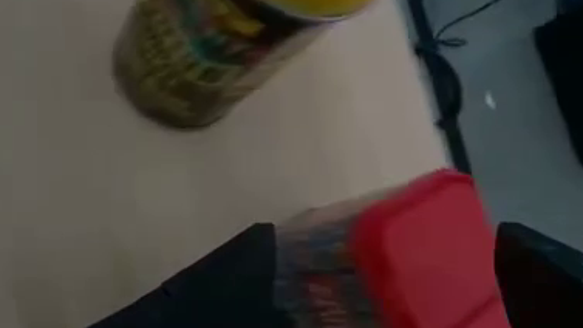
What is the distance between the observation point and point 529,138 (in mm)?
1746

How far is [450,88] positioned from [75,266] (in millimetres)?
1584

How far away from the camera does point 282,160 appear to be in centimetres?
21.0

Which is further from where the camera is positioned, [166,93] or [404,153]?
[404,153]

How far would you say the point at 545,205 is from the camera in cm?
170.2

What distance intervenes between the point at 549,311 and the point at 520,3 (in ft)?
6.97

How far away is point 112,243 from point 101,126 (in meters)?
0.04

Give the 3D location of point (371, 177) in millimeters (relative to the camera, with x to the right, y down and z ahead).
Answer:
(37, 6, 229)

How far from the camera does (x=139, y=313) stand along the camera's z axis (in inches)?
2.69

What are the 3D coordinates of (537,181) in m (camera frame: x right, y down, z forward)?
(0.875, 0.064, 1.712)

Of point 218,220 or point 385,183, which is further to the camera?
point 385,183

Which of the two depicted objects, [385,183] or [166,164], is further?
[385,183]

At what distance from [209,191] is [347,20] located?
11.0 cm

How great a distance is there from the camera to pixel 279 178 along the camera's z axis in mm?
208

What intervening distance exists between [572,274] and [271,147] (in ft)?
0.48

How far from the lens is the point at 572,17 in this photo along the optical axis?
174.3 cm

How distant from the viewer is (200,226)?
19.0 centimetres

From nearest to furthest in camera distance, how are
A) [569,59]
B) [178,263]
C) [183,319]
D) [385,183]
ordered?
[183,319], [178,263], [385,183], [569,59]

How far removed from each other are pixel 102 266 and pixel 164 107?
0.06 meters

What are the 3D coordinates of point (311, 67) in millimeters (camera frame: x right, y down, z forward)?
(10, -43, 227)

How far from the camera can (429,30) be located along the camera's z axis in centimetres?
163.0

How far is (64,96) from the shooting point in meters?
0.18

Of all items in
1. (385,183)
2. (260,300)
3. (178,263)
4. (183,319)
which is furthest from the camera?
(385,183)
